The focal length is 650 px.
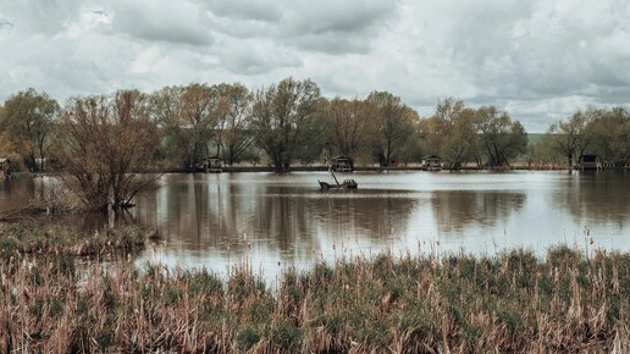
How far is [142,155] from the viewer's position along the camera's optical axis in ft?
138

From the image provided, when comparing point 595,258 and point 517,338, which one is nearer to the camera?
point 517,338

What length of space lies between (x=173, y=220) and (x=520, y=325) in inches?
1098

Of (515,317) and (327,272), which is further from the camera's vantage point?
(327,272)

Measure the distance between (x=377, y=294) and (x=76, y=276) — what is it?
816 centimetres

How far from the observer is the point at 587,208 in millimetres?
42681

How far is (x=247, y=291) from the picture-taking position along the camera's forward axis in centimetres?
1482

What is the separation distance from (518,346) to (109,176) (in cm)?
3495

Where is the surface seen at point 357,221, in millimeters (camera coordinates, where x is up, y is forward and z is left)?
(-2425, 35428, -2293)

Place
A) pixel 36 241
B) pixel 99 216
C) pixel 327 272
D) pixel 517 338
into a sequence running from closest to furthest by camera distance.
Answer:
pixel 517 338 → pixel 327 272 → pixel 36 241 → pixel 99 216

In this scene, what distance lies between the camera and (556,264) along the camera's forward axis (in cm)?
1835

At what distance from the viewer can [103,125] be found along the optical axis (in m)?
41.1

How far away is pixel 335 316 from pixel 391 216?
25920mm

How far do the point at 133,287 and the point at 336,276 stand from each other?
4.94m

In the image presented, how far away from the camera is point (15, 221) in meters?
34.2

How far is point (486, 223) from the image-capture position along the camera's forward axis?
111 feet

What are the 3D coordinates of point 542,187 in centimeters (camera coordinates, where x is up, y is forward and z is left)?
(-112, 6944, -2446)

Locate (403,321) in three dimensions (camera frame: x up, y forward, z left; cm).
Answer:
(-267, 1197, -163)

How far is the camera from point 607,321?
12.9 metres

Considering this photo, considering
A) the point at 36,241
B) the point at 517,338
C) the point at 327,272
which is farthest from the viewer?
the point at 36,241

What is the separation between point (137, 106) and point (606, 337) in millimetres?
40838

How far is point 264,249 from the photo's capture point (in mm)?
25571

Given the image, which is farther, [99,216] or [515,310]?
[99,216]
